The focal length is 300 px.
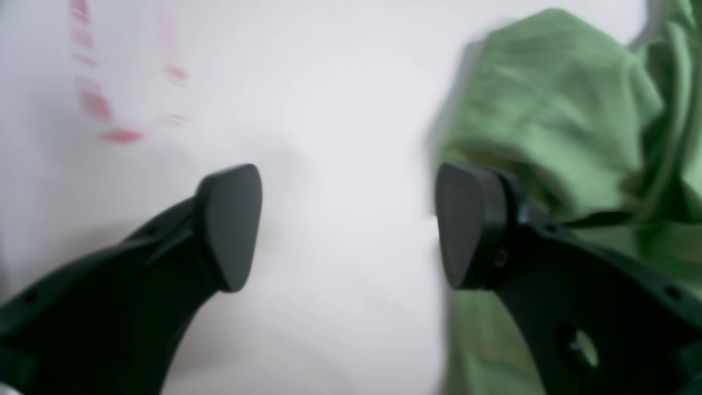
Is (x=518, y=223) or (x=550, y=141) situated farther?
(x=550, y=141)

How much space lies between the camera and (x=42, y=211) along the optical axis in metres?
0.263

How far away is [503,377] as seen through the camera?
19.8 centimetres

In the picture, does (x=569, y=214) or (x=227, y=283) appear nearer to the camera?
(x=227, y=283)

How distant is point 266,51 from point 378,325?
0.224 meters

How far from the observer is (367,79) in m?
0.218

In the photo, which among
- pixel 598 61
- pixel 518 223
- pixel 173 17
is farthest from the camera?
pixel 173 17

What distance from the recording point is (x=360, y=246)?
0.217 meters

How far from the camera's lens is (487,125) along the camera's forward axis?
196 mm

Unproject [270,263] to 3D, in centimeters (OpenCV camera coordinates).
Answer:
(-6.7, 4.8, 22.9)

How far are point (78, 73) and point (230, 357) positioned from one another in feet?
0.929

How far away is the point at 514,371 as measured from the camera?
0.643 ft

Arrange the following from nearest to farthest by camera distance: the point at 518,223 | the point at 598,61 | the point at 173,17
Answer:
the point at 518,223, the point at 598,61, the point at 173,17

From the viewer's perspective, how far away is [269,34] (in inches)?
9.15

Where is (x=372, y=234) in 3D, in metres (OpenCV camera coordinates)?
(0.011, 0.024, 0.216)

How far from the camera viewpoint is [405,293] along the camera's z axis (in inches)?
8.32

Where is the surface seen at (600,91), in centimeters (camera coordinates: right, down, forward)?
(15.1, -6.8, 18.2)

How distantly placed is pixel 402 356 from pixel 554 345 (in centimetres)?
16.5

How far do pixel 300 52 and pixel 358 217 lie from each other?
0.134 metres

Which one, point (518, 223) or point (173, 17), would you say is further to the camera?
point (173, 17)

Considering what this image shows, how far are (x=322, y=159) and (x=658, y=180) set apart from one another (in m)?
0.217

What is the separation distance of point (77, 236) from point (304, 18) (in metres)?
0.267

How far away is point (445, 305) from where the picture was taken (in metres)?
0.207
